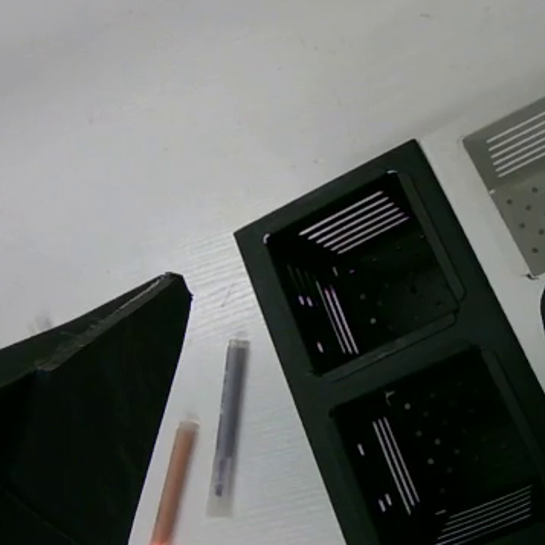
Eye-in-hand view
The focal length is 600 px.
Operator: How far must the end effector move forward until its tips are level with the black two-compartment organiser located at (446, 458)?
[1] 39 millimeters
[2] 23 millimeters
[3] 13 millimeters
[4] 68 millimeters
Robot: [1] 39 millimeters
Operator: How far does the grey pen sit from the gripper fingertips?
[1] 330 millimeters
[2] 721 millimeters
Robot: [1] 330 millimeters
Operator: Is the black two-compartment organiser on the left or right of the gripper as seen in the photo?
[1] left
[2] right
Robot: [2] right
